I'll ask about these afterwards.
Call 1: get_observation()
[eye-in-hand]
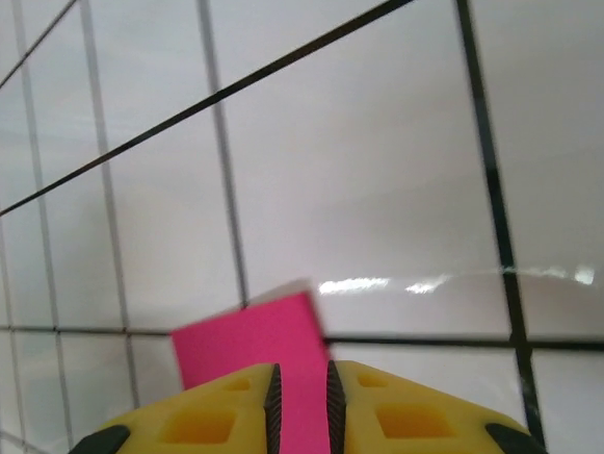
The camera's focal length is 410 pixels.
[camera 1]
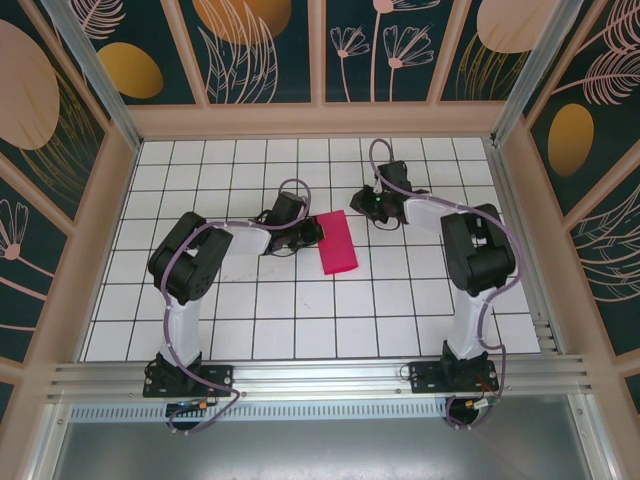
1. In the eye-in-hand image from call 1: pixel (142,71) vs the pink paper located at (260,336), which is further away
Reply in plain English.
pixel (142,71)
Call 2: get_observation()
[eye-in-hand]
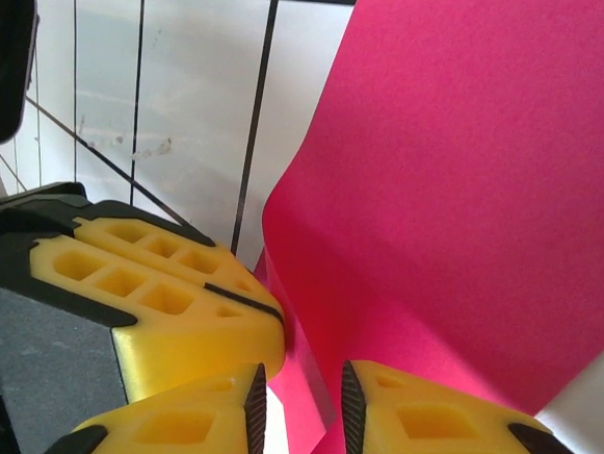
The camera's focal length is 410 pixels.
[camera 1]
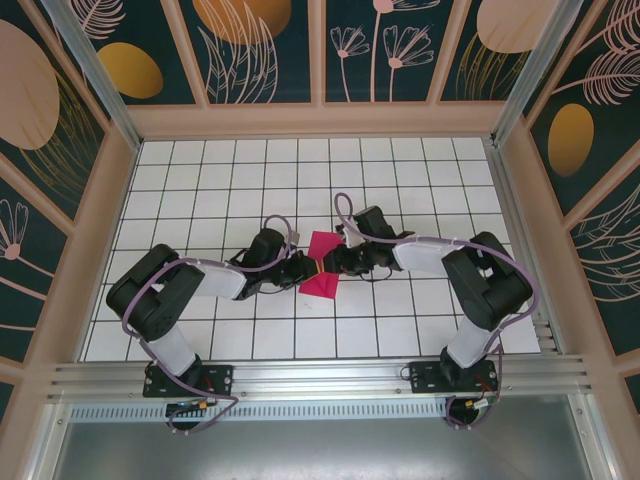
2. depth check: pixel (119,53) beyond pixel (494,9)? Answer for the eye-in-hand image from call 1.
yes
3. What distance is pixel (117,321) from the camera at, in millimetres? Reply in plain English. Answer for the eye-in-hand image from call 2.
Somewhere near 82 millimeters.
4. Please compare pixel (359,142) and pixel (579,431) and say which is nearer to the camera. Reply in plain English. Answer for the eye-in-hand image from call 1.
It looks like pixel (579,431) is nearer.
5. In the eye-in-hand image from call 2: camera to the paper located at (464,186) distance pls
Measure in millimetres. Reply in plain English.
Roughly 98 millimeters.
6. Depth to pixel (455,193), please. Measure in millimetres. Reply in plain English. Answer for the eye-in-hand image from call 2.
It's 99 millimeters away.
